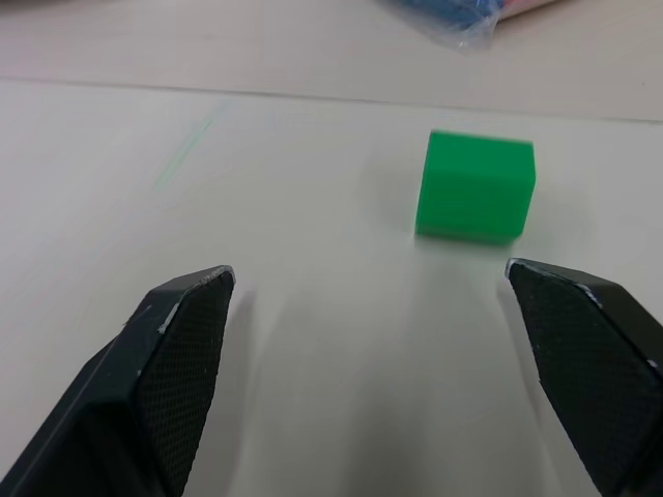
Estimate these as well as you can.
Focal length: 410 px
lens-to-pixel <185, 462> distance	7.1 centimeters
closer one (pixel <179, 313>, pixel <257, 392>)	pixel <179, 313>
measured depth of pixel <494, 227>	11.9 centimeters
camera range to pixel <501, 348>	10.2 centimeters
